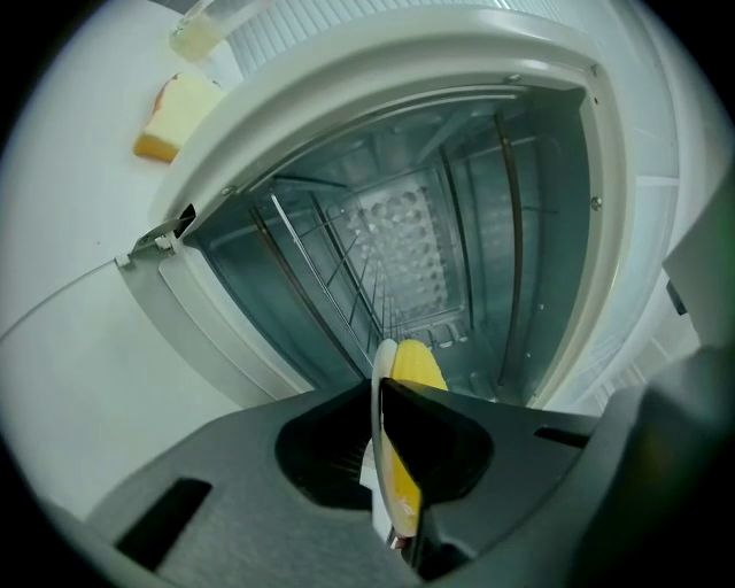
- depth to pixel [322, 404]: 2.7 in
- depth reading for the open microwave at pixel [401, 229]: 11.1 in
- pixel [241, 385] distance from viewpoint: 4.0 in
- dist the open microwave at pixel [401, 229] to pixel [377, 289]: 5.0 in
